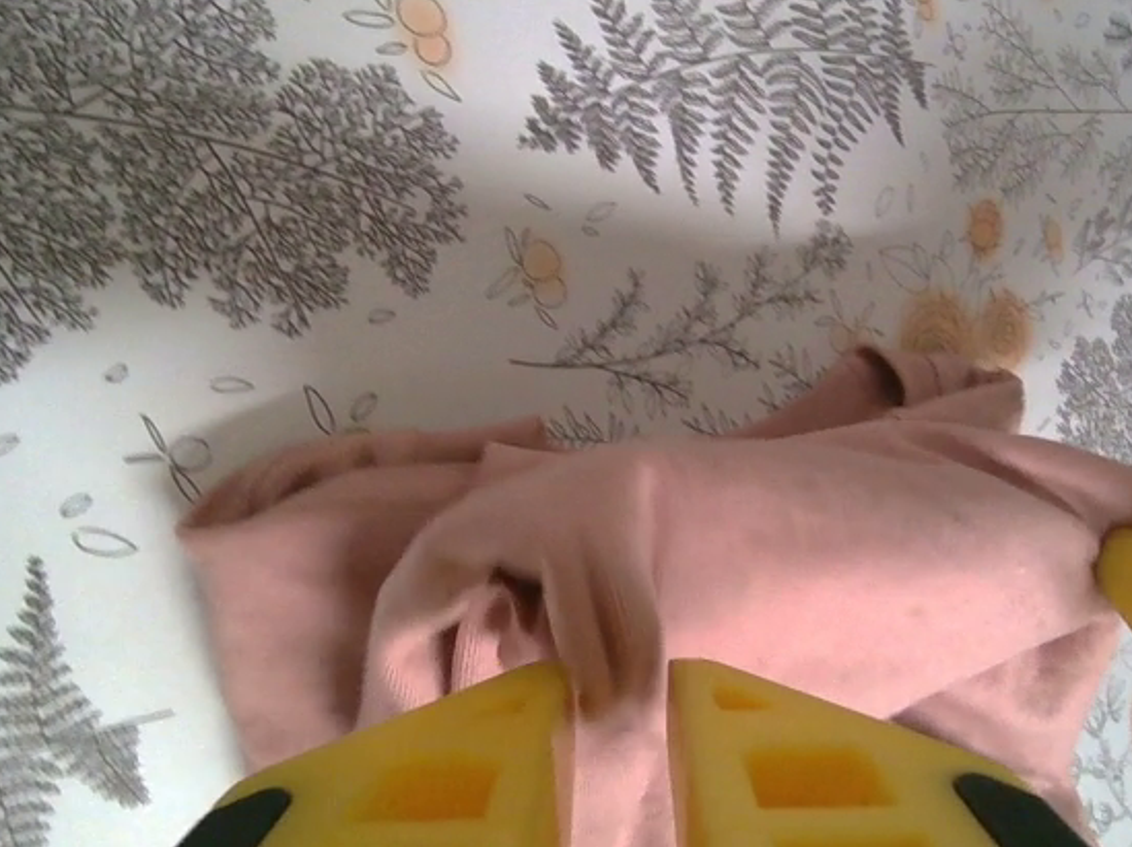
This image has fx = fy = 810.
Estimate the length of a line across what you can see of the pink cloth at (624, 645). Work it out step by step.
Actual size ≈ 18.8 cm
Edge pixels: (232, 711), (1091, 567)
Size in pixels = √((1091 - 232)² + (711 - 567)²) = 871 px
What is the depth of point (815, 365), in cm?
24.2
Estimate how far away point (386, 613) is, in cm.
11.5
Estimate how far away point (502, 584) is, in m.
0.110
